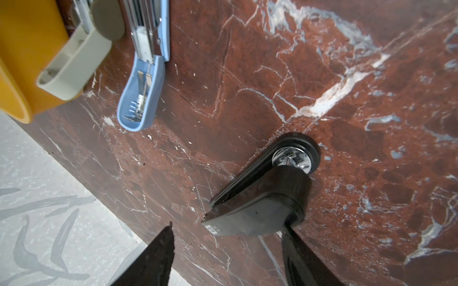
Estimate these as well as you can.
**Question:** Cutting the print down the middle and keeping only the right piece, would you still have most of the blue stapler at (147, 12)?
**Answer:** no

**Question:** Which side of the image, right or left, is farther from the blue stapler at (147, 12)?
**Answer:** right

